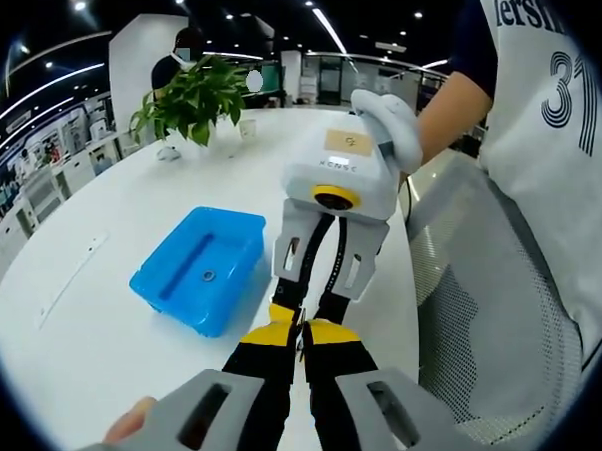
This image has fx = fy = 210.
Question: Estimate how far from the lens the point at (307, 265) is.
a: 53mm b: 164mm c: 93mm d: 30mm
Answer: b: 164mm

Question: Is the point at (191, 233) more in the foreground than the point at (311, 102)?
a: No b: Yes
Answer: b: Yes

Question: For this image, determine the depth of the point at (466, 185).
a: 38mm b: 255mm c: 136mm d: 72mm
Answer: b: 255mm

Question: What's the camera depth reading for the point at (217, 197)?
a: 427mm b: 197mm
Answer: a: 427mm

